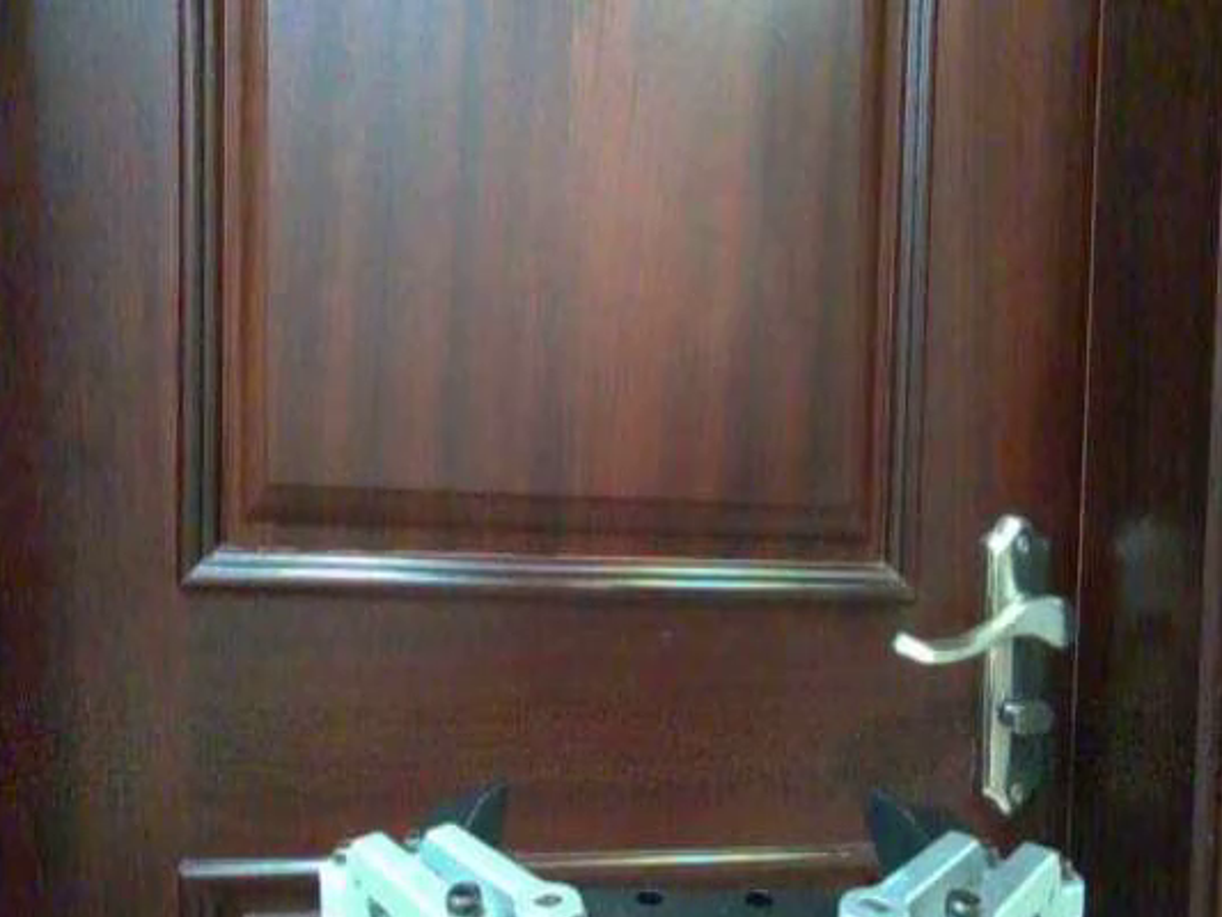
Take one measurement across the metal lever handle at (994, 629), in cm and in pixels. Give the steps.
Real size: about 11.4 cm
Edges: (894, 644), (1071, 619)
Size in pixels = sqrt((1071 - 894)^2 + (644 - 619)^2) = 179 px
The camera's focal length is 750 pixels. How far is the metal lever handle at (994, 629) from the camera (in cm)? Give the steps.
Depth = focal length * real size / size in pixels = 750 * 11.4 / 179 = 47.8 cm
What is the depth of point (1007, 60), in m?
0.496
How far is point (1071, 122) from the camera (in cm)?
50.2
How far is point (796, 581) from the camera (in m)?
0.490
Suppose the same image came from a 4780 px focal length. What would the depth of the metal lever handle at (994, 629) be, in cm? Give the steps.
Depth = focal length * real size / size in pixels = 4780 * 11.4 / 179 = 304.4 cm
